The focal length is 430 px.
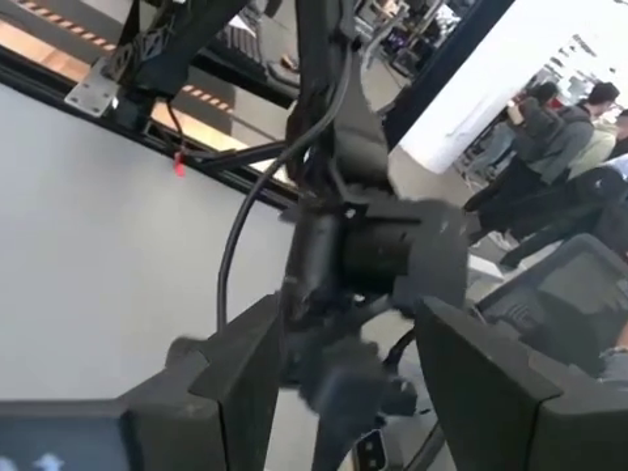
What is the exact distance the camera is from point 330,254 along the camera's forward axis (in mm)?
287

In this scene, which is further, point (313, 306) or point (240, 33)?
point (240, 33)

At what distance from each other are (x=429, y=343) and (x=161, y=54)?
1.891 ft

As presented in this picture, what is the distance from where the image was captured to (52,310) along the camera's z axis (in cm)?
39.2

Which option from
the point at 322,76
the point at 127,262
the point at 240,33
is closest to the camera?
the point at 322,76

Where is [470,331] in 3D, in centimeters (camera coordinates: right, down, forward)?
(3.0, 1.9, 8.2)

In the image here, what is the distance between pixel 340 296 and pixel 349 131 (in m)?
0.119

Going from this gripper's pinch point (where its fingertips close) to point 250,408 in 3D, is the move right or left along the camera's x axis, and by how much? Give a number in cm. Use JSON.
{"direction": "left", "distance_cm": 2.1}

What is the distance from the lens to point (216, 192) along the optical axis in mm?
670

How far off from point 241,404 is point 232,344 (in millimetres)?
12

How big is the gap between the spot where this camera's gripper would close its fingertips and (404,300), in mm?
152

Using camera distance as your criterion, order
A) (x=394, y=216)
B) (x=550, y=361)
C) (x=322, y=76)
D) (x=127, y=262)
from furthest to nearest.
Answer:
1. (x=127, y=262)
2. (x=322, y=76)
3. (x=394, y=216)
4. (x=550, y=361)

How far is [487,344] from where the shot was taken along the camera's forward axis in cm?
7.6

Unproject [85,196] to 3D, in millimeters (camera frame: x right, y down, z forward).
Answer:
(-276, -46, 508)

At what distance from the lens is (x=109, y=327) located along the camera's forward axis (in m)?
0.413

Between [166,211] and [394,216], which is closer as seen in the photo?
[394,216]

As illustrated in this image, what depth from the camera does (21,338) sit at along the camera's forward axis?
1.178ft

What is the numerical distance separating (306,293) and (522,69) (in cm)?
427.4

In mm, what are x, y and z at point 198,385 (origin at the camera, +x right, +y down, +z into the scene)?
(-17, 22, 62)

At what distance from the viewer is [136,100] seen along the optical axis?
0.627m

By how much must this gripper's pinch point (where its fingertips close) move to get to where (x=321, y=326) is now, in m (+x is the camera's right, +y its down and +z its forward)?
(-0.005, 0.040, 0.171)

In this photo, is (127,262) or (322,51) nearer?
(322,51)

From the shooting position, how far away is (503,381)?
0.215 feet

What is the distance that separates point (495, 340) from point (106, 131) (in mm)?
656

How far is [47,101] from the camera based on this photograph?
0.580 meters

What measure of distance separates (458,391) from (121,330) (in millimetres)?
408

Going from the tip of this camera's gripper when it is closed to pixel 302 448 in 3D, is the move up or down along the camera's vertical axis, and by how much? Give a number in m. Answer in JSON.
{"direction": "down", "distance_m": 0.206}
